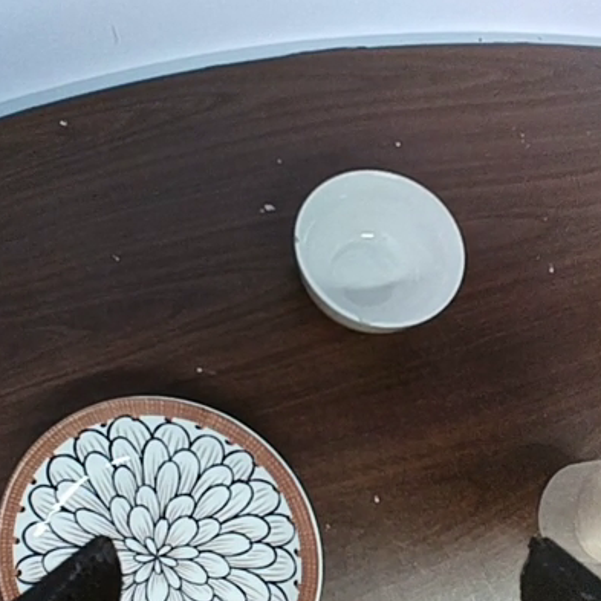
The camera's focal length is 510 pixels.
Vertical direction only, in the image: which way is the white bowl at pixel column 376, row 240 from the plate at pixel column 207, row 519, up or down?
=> up
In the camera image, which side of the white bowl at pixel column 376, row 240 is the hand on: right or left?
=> left
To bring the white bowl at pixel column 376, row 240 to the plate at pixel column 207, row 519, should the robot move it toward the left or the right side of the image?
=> left
